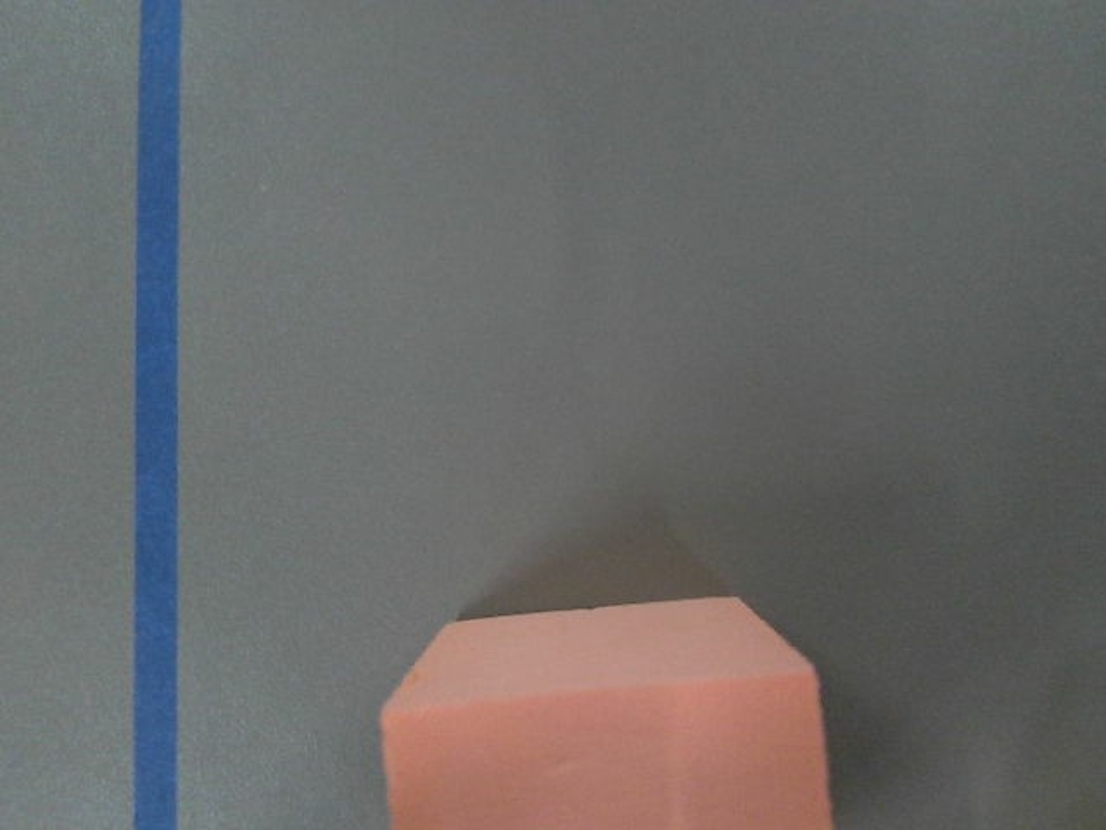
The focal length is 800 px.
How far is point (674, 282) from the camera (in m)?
0.181
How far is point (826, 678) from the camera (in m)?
0.174
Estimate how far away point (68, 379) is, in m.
0.192
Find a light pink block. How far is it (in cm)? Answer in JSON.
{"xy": [650, 716], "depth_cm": 11.5}
